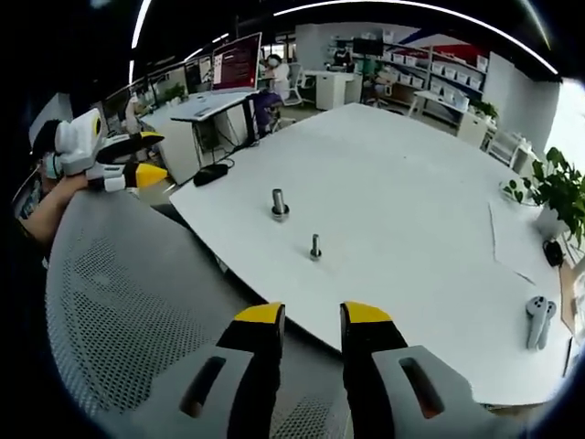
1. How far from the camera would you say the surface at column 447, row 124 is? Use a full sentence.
In this image, the depth of the surface at column 447, row 124 is roughly 3304 mm.
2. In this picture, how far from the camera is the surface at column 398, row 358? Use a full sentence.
The photo places the surface at column 398, row 358 at a depth of 51 mm.
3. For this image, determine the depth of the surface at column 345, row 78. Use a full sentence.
The distance from the camera to the surface at column 345, row 78 is 2944 mm.
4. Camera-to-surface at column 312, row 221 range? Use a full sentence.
Measured from the camera, the surface at column 312, row 221 is 386 mm away.
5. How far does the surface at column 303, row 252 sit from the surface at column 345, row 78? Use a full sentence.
From the surface at column 345, row 78 to the surface at column 303, row 252 it is 3901 mm.
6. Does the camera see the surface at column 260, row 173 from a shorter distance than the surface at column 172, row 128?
Yes
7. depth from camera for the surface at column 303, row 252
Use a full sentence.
The surface at column 303, row 252 sits 337 mm from the camera.
